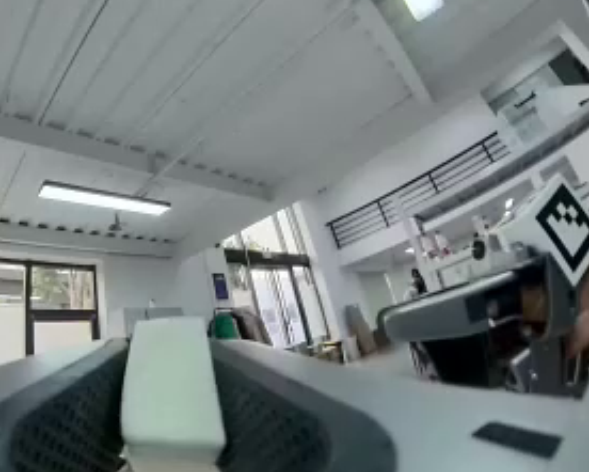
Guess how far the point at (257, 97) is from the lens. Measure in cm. 226.0
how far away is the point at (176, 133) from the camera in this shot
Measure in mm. 2317
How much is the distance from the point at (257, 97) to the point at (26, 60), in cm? 160.4
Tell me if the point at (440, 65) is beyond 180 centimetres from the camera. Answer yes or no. Yes.
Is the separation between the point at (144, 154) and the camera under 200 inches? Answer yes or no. Yes.
